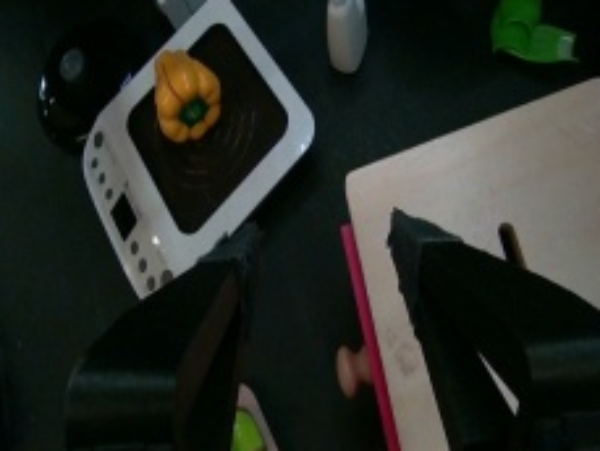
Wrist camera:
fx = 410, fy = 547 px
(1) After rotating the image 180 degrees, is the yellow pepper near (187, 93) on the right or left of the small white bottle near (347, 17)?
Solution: right
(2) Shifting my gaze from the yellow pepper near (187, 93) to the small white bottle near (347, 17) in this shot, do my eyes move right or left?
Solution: right
